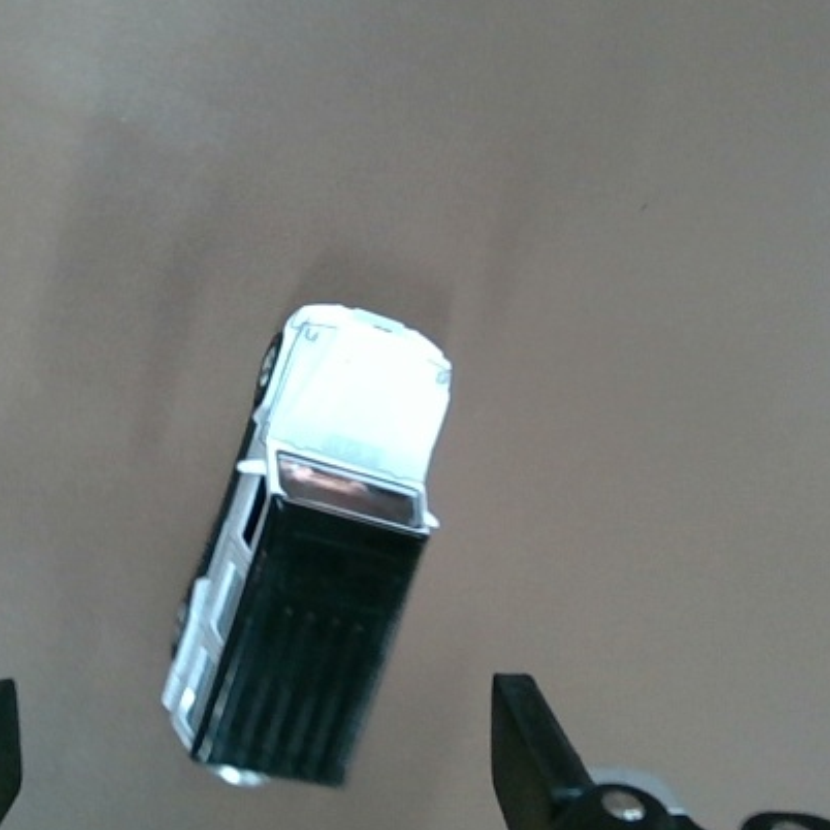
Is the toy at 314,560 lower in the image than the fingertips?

No

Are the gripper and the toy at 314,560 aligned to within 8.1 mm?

No

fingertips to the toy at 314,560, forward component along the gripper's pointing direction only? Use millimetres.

40 mm

